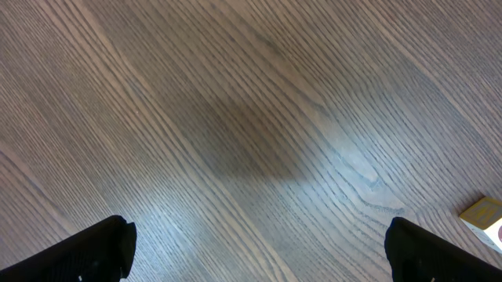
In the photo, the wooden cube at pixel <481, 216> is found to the right of the gripper.
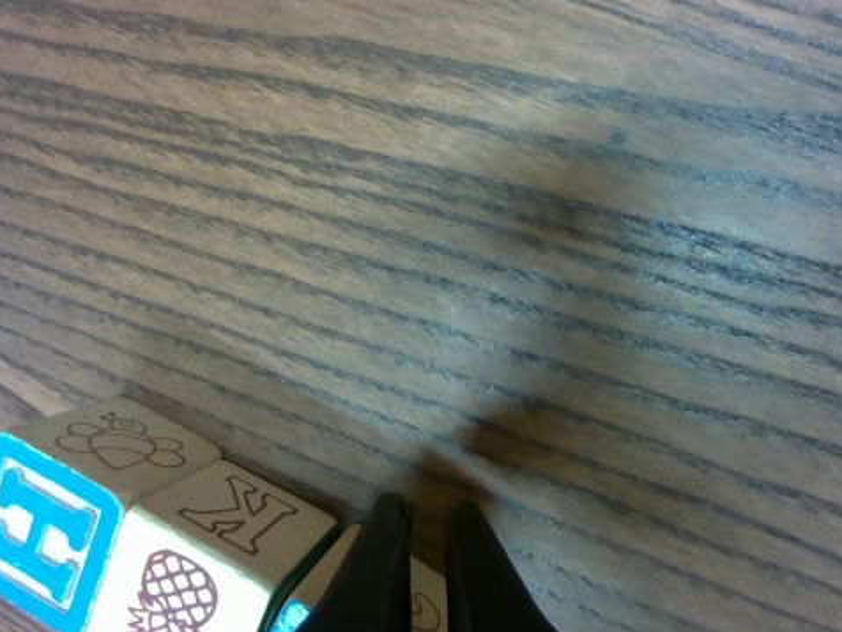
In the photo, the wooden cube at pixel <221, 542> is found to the left of the gripper.
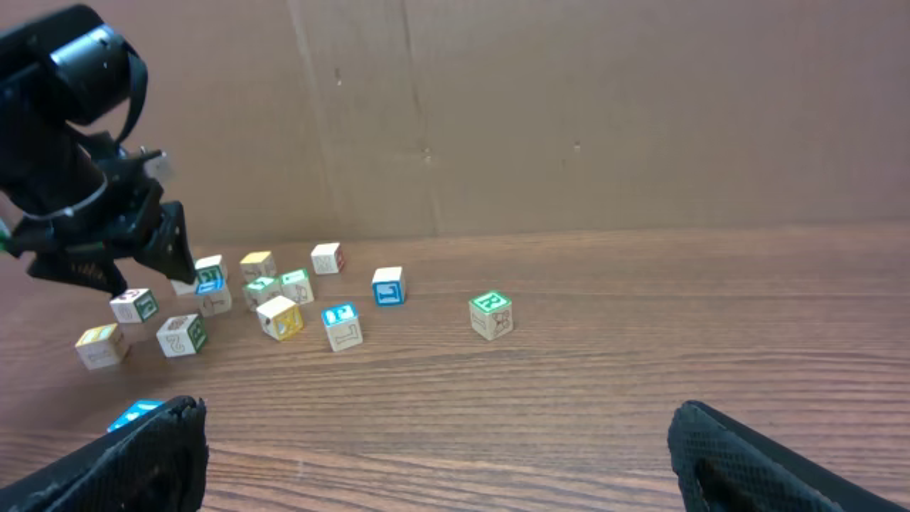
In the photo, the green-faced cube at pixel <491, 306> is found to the right of the gripper.
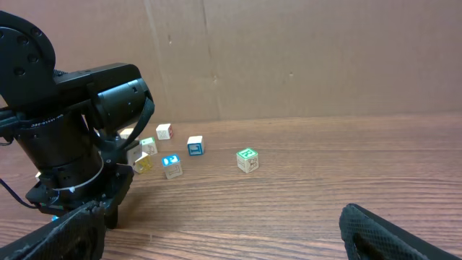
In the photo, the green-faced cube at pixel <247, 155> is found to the right of the gripper.
